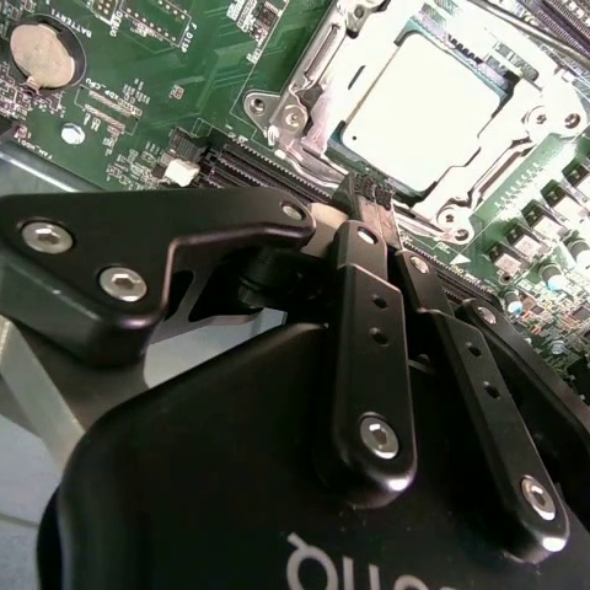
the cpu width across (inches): 1.7
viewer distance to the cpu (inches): 6.4
